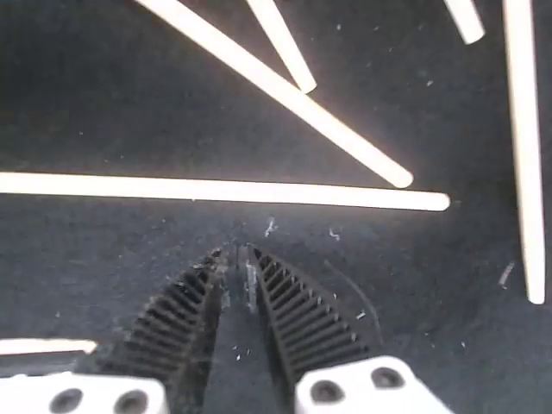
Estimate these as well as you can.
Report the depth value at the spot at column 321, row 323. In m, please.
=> 0.094 metres
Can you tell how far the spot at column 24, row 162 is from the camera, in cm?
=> 11.2 centimetres
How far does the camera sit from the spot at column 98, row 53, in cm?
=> 10.5 centimetres
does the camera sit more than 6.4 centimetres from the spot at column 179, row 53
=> yes
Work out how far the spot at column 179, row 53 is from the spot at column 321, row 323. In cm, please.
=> 8.0 centimetres
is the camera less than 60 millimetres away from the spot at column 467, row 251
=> no
